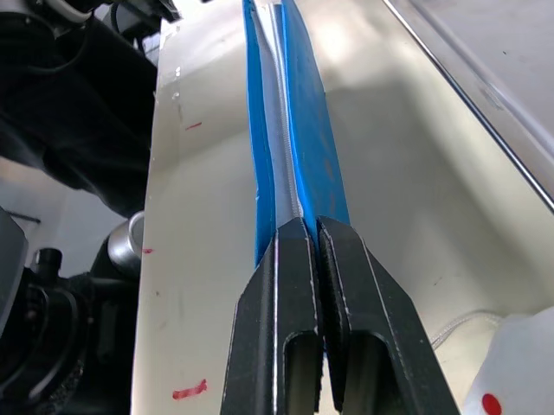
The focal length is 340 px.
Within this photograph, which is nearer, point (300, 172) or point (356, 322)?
point (356, 322)

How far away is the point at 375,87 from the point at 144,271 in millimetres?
189

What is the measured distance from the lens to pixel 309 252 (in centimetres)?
7.3

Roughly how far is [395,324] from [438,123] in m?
0.15

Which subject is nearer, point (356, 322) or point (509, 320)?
point (356, 322)

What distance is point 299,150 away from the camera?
109mm

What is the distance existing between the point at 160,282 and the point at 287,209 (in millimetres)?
143

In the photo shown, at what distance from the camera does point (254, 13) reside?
6.20 inches

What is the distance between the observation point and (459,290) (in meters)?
0.14

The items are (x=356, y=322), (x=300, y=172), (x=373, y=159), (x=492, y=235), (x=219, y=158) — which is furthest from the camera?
(x=219, y=158)

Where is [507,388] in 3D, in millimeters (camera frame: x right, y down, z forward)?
(79, 63, 115)

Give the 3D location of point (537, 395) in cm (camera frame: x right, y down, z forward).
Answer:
(8.5, 6.2, 11.0)

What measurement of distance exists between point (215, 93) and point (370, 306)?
26.9 cm

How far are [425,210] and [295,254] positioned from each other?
0.11 metres

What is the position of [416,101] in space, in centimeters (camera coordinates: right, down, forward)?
(8.1, -6.0, 19.6)

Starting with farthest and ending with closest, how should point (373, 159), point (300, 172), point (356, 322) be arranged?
point (373, 159) > point (300, 172) > point (356, 322)

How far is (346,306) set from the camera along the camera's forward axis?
0.201 ft

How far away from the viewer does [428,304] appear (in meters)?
0.14

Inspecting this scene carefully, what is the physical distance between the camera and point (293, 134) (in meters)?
0.11

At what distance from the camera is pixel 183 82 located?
1.074 ft

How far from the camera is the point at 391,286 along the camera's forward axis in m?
0.07

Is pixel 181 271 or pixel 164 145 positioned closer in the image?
pixel 181 271

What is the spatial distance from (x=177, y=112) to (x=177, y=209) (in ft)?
0.36
